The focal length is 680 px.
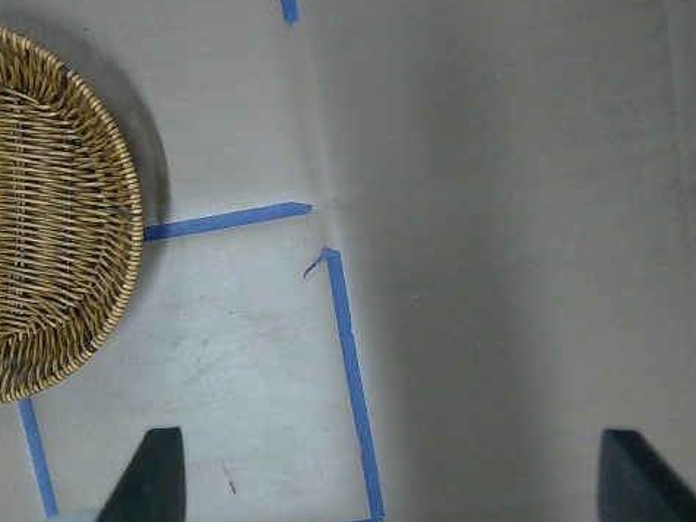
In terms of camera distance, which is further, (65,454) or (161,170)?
(65,454)

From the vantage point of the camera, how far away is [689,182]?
0.449 m

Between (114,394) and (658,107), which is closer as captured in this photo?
(658,107)

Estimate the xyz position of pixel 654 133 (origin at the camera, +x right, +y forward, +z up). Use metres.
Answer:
(0.199, 0.443, 0.083)

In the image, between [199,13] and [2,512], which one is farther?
[2,512]

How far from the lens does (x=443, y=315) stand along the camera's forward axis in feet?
1.522

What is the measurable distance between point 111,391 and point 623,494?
1.319ft

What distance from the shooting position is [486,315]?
18.26 inches

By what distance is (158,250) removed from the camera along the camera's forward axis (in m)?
0.454

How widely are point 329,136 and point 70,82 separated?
164 millimetres

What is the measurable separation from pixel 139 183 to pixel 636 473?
381 millimetres

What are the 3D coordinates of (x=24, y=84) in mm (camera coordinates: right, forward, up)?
(-209, 423, 114)

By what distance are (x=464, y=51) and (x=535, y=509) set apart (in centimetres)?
31.9

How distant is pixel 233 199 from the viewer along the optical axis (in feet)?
1.472

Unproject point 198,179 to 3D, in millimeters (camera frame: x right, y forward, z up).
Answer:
(-100, 446, 55)

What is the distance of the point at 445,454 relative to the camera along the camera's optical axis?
482 millimetres

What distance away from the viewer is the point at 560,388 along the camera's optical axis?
0.473 m

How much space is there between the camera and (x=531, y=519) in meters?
0.491

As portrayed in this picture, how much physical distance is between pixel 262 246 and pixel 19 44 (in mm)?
195

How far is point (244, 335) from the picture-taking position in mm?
465

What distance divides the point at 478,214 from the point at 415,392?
0.426 feet
